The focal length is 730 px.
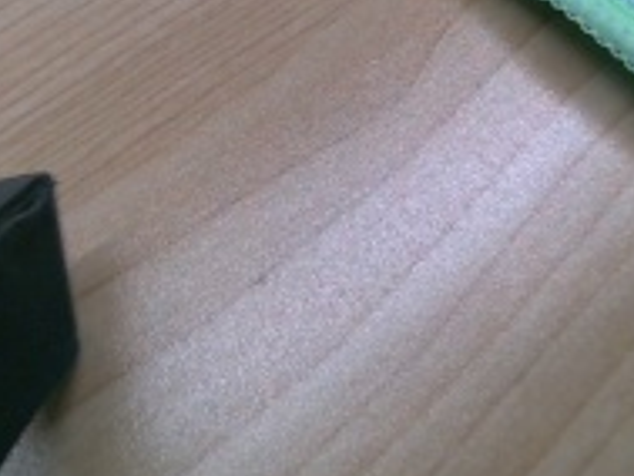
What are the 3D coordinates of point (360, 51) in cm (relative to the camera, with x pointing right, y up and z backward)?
(0.7, 3.0, -11.5)

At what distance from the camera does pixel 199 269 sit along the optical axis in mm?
103

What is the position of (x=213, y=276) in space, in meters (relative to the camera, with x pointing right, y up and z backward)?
(-0.014, -0.005, -0.103)

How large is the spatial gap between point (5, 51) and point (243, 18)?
0.038 metres

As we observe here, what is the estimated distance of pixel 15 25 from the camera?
0.120 meters

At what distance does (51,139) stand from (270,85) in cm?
3.4

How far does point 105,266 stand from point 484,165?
5.6 centimetres

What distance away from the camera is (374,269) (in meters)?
0.102

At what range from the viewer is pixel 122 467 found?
0.308 ft

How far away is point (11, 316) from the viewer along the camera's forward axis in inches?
3.02

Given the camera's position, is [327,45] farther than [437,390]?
Yes

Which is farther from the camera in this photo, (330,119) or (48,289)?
(330,119)

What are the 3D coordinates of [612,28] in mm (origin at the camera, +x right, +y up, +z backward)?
(46, 33, -110)

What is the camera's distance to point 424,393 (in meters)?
0.095

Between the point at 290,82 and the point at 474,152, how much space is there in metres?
0.031

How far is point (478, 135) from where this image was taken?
0.108m

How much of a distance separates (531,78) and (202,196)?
54 millimetres

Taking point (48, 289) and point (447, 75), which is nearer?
point (48, 289)

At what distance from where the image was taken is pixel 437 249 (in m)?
0.102

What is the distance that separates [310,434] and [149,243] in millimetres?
35

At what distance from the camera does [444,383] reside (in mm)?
95
